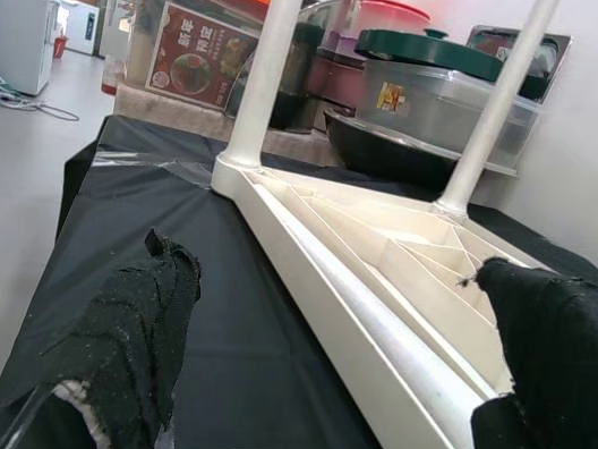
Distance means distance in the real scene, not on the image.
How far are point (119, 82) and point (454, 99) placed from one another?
71.6cm

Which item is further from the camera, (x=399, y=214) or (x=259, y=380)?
(x=399, y=214)

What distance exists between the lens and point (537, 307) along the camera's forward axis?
0.083 metres

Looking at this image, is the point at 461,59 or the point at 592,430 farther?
the point at 461,59

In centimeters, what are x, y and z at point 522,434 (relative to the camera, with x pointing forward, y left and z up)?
(8.3, -4.1, -3.8)

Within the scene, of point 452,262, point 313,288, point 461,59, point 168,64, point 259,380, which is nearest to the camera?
point 259,380

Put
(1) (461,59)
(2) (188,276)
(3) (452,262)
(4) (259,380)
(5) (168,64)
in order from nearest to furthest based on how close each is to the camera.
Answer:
1. (2) (188,276)
2. (4) (259,380)
3. (3) (452,262)
4. (1) (461,59)
5. (5) (168,64)

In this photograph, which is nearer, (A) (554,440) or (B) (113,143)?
(A) (554,440)

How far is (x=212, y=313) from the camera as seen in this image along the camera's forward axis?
304 mm

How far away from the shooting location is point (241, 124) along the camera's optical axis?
523mm

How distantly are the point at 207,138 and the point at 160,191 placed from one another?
311 mm

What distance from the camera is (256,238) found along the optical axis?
43.9 cm

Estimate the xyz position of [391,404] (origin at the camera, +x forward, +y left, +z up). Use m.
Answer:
(0.215, -0.043, -0.084)

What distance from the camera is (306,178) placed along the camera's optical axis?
1.807 ft

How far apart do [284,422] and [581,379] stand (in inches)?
7.38

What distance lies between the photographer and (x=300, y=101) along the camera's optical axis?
119.3 cm

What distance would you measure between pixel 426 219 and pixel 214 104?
0.675 m

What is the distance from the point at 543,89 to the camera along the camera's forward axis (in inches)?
36.04

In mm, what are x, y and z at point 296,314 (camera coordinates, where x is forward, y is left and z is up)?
(333, 2, -65)

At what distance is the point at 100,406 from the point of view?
6.1 centimetres

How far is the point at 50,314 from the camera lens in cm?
25.8

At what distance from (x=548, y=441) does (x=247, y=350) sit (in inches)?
8.55

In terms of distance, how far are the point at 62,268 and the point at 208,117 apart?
2.696ft
